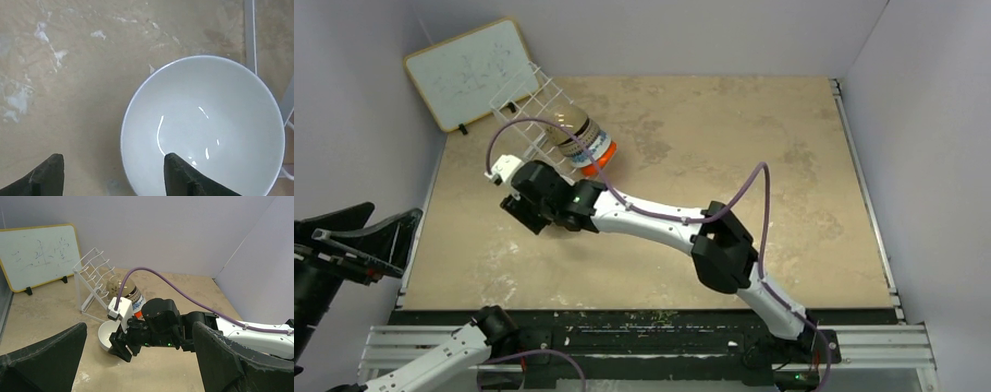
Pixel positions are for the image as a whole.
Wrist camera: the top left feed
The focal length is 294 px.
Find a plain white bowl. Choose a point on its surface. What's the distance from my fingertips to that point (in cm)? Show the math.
Where the fingertips would meet: pixel (113, 158), depth ≈ 15.0 cm
Plain white bowl: pixel (204, 131), depth ≈ 22.8 cm
Ahead = object depth - fingertip depth = 22.8 - 15.0 = 7.8 cm
Right of the fingertips ≈ 7.0 cm
Down from the fingertips ≈ -1.3 cm
Total distance = √(ahead² + right² + down²) = √(7.8² + 7.0² + (-1.3)²) = 10.6 cm
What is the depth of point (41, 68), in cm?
25.2
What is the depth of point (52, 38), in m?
0.253
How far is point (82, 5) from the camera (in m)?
0.255
